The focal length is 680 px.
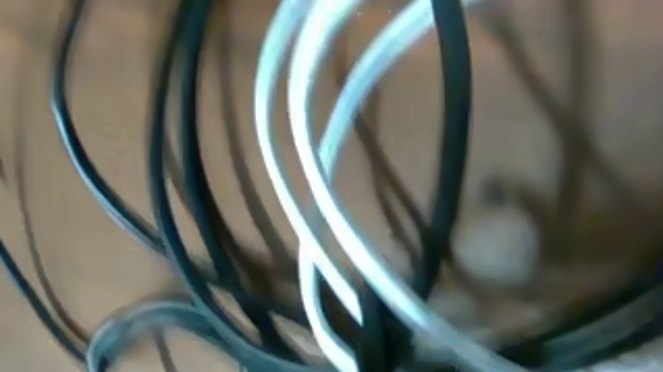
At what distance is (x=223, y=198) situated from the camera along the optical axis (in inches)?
7.00

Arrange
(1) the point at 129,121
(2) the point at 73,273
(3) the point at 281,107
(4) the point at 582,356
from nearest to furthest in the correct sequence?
(4) the point at 582,356 < (3) the point at 281,107 < (1) the point at 129,121 < (2) the point at 73,273

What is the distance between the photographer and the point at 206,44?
0.181m

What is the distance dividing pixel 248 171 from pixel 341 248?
0.120ft

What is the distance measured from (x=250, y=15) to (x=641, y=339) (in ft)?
0.371

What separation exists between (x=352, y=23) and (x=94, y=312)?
0.130m

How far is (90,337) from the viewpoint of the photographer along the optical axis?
21.7 centimetres

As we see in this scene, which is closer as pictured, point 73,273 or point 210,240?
point 210,240

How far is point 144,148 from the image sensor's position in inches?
7.80

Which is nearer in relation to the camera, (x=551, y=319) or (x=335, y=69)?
(x=551, y=319)

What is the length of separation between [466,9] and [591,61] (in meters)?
0.026

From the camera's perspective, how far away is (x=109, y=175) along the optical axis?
8.23 inches

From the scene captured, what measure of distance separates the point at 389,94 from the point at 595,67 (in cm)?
4.1

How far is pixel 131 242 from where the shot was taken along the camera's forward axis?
20.3cm

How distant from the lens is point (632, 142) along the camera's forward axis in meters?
0.119

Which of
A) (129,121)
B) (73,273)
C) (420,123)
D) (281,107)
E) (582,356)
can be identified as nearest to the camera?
(582,356)

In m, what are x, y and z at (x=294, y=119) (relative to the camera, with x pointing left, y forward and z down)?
(0.009, 0.159, -0.015)

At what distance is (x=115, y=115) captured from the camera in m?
0.207

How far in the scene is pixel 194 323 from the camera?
18.5 cm

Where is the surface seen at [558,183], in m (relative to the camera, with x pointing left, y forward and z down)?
(-0.040, 0.126, 0.000)

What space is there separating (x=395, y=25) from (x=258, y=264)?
0.218 feet

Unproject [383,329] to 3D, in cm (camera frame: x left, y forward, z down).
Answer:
(-1.1, 14.1, 3.0)
